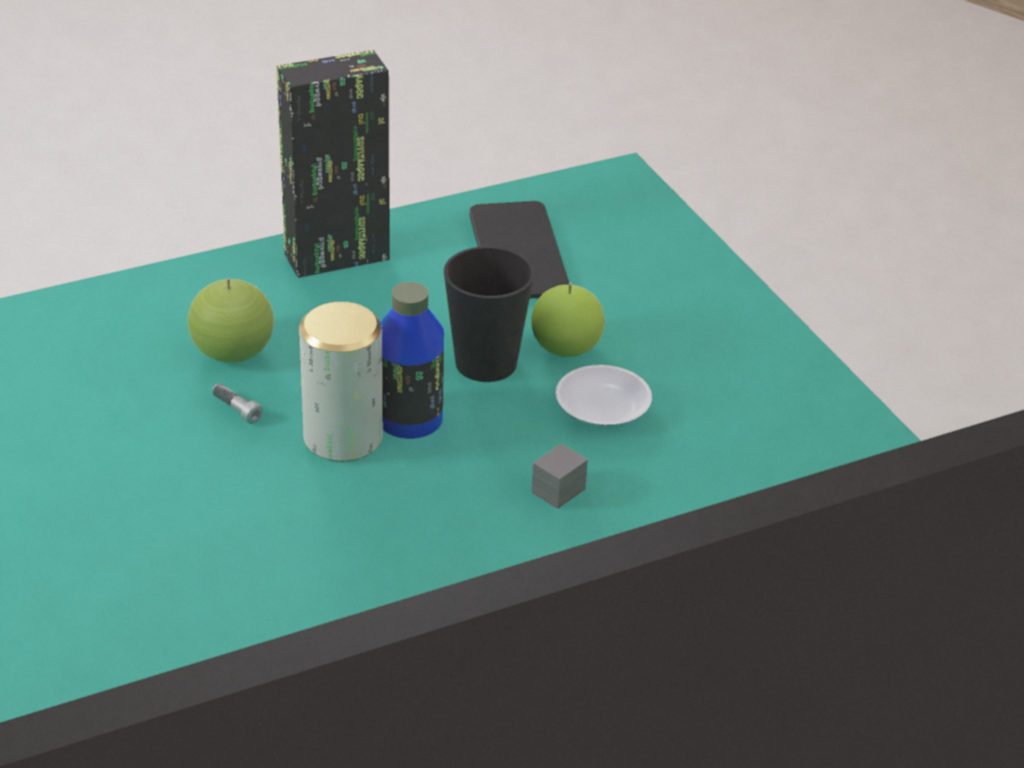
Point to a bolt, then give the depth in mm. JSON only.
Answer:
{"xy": [239, 404], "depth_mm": 1711}

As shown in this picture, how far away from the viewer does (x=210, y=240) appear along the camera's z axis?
3423 millimetres

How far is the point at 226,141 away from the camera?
144.85 inches

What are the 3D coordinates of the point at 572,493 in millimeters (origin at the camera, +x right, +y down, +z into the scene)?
(49, 90, 1646)

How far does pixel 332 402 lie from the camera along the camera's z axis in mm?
1634

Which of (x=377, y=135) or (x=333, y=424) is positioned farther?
(x=377, y=135)

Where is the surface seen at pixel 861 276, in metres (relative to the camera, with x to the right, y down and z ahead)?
(0.591, -0.182, 3.402)

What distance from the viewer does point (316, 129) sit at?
5.889 feet

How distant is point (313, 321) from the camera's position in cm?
162.6

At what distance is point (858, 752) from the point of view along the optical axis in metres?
0.938

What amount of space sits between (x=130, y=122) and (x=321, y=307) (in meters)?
2.192

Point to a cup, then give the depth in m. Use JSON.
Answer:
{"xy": [487, 309], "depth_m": 1.708}

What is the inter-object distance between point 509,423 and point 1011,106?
2426 millimetres

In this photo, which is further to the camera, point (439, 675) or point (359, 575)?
point (359, 575)

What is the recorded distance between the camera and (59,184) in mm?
3546

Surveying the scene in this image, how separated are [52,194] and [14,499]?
1982 mm

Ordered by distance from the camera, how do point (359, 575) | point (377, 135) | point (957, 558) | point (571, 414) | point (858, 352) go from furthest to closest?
point (858, 352) > point (377, 135) > point (571, 414) > point (359, 575) > point (957, 558)

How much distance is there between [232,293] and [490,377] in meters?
0.236

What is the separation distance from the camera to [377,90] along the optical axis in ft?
5.891
